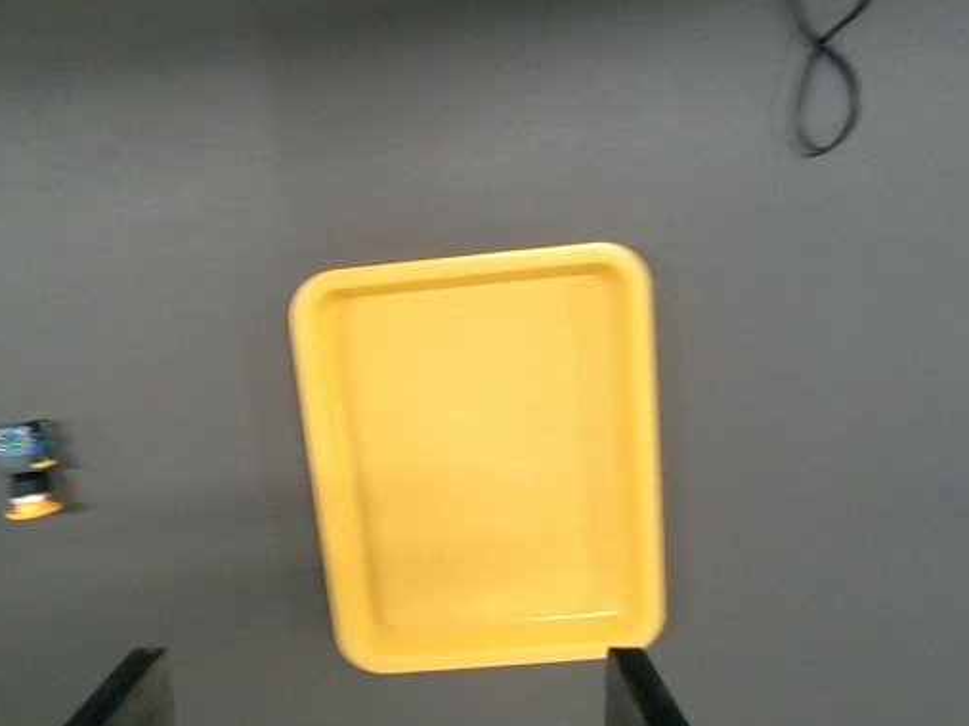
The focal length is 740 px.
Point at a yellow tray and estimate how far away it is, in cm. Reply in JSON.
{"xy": [480, 386], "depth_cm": 59.0}
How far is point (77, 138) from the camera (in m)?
0.565
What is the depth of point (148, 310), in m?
0.592
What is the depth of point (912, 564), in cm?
60.6
